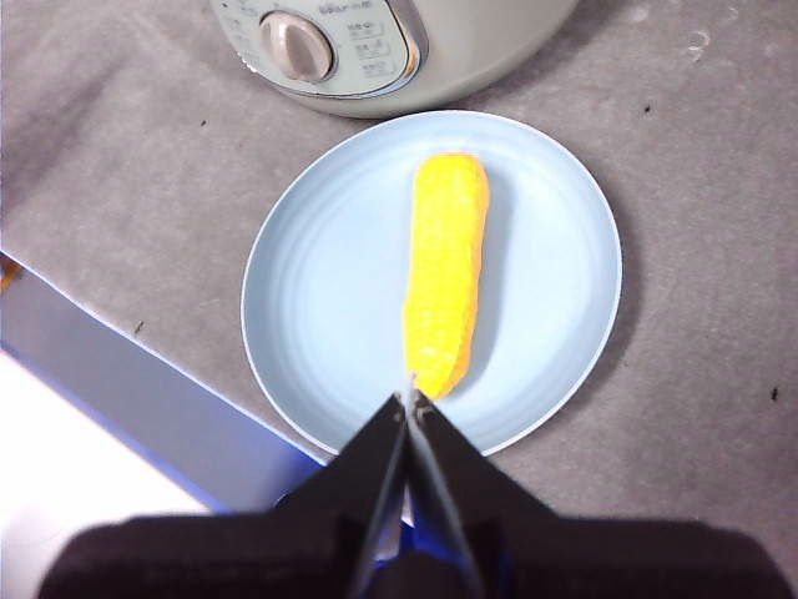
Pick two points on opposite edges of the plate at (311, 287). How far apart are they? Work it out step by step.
True size ≈ 20.0 cm
Opposite edges: (243, 281), (621, 284)
Size in the image = √((621 − 243)² + (284 − 281)²) = 378 px
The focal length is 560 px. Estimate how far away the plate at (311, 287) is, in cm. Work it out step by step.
Distance = focal length × true size ÷ size in the image = 560 × 20.0 ÷ 378 = 29.6 cm
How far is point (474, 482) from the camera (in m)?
0.09
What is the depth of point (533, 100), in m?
0.34
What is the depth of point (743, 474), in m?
0.24
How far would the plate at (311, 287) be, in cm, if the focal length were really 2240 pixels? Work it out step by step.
Distance = focal length × true size ÷ size in the image = 2240 × 20.0 ÷ 378 = 118.5 cm
